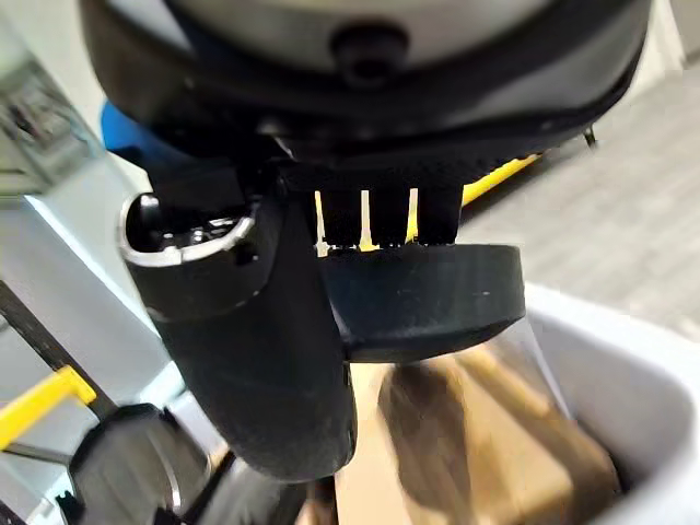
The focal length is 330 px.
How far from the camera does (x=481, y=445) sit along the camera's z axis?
0.707ft

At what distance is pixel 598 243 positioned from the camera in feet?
3.206

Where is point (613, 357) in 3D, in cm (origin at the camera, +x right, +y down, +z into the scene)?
(12.1, 3.9, 15.1)

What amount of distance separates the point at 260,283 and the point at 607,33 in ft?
0.210

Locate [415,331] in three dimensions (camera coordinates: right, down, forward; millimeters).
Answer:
(19, 17, 93)

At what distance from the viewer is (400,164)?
0.064 meters

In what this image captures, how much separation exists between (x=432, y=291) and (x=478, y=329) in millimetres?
21

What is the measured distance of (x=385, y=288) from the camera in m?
0.094

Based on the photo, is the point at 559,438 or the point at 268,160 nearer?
the point at 268,160

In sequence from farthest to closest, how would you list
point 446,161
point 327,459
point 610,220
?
point 610,220 → point 327,459 → point 446,161

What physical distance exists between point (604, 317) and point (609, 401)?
0.047 meters

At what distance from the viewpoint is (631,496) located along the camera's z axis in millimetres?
142

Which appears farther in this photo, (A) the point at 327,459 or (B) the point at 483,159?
(A) the point at 327,459

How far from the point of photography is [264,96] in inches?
1.95

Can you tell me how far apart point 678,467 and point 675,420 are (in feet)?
0.065

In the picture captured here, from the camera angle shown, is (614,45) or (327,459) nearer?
(614,45)

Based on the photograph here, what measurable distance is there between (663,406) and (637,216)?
1.151 m

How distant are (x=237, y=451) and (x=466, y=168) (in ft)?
0.281

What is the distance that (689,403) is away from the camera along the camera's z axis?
11.1cm

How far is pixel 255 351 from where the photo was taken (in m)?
0.066

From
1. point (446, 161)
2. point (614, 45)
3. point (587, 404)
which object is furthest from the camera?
point (587, 404)

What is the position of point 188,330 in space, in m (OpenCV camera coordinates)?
(-0.031, 0.011, 0.064)

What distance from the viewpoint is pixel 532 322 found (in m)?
0.208
